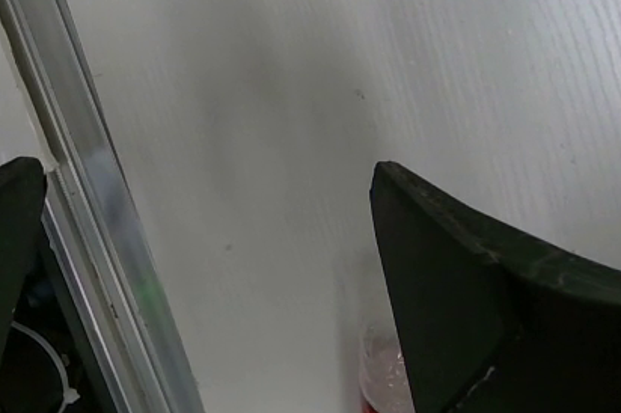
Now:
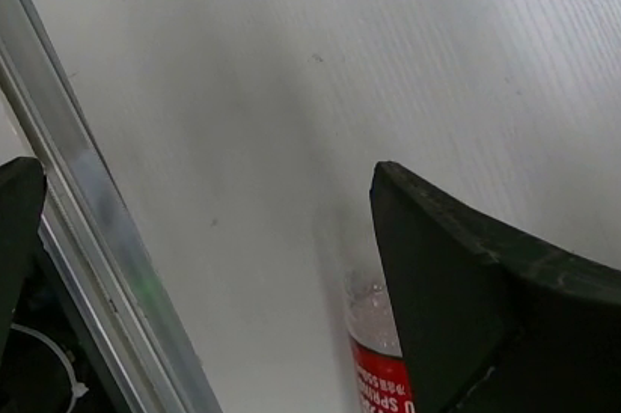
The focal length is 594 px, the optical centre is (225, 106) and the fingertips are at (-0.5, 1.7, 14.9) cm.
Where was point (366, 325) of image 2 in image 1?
[380, 389]
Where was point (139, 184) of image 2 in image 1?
[153, 193]
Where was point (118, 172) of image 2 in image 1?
[132, 174]
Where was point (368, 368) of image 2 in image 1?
out of view
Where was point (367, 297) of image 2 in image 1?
[380, 353]
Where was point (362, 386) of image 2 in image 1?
out of view
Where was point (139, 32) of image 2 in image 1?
[172, 37]
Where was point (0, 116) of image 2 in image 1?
[18, 107]
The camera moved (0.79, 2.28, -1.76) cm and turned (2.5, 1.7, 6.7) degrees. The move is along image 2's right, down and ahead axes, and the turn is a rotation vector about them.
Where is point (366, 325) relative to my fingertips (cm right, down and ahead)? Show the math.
Same point in image 1: (380, 389)
Lens distortion: small
With the camera's turn undone = (380, 389) rotated by (-2.5, -1.7, -6.7) degrees = (398, 399)
Shift in y = 399 - 325 = 74 px
Pixels from centre = 399 - 106 = 293 px
Depth = (focal length * move down - pixels from centre * move ahead) / shift = (594 * 2.28 - 293 * (-1.76)) / 74 = (1354.32 - (-515.68)) / 74 = 1870 / 74 = 25.3 cm
Right of the camera = (x - centre x) * depth / focal length = (366 - 225) * 25.3 / 594 = 6.0 cm
Down from the camera = (y - centre y) * depth / focal length = (325 - 106) * 25.3 / 594 = 9.3 cm
Offset = (right, down, depth) - fingertips = (6.0, 9.3, 25.3) - (-0.5, 1.7, 14.9) = (6.5, 7.6, 10.4) cm
Between the fingers? no
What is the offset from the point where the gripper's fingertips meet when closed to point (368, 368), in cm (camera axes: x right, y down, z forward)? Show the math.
Same point in image 1: out of view, so can't triangulate
Estimated depth ~ 25.0 cm
Right of the camera = (x - centre x) * depth / focal length = (368 - 225) * 25.0 / 594 = 6.0 cm
Down from the camera = (y - centre y) * depth / focal length = (368 - 106) * 25.0 / 594 = 11.0 cm
Offset = (right, down, depth) - fingertips = (6.0, 11.0, 25.0) - (-0.5, 1.7, 14.9) = (6.5, 9.3, 10.1) cm
Between the fingers? no
